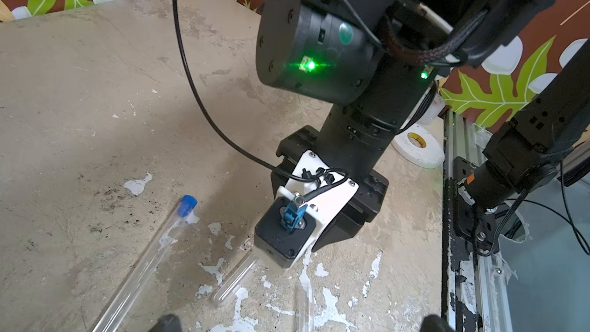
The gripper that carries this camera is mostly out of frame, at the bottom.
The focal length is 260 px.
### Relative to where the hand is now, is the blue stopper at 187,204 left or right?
left

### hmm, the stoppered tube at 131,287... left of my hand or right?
left

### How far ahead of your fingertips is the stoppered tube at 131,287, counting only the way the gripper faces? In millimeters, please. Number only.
107

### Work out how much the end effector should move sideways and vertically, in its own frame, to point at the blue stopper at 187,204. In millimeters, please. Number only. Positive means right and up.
-122, -61

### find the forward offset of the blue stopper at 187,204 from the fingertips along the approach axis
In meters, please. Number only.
0.180

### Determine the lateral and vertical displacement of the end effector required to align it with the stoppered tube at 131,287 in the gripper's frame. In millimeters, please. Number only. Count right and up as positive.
-151, -96

